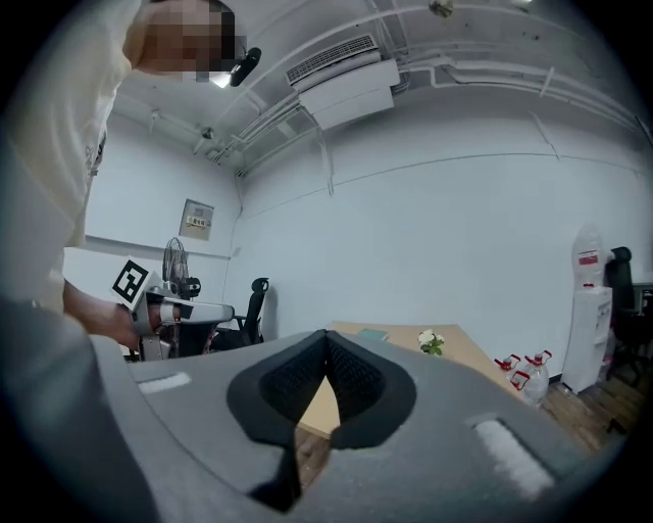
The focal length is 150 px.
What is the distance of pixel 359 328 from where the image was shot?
106.0 centimetres

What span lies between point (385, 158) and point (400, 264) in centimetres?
100.0

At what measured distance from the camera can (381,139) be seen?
4.287ft

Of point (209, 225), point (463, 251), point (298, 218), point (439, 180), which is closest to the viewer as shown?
point (463, 251)

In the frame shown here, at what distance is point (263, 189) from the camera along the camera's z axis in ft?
6.897

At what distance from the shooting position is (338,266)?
1381 millimetres

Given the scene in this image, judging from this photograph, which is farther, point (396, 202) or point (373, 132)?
point (373, 132)

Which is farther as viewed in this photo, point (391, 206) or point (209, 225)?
point (209, 225)

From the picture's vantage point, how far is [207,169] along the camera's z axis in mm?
1807

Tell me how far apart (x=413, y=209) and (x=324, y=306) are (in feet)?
3.729

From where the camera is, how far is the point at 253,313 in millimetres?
1330

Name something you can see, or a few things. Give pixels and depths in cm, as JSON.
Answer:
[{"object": "plant", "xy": [431, 343], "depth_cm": 46.4}]

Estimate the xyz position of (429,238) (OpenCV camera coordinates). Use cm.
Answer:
(76.7, -14.4, 103.5)

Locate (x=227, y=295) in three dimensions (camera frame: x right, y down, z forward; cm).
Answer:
(-151.5, 57.6, 206.4)

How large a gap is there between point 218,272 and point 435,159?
290.1 centimetres

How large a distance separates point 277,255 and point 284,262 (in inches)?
5.80

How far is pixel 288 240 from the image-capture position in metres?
1.718

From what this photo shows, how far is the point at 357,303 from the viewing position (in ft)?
4.094
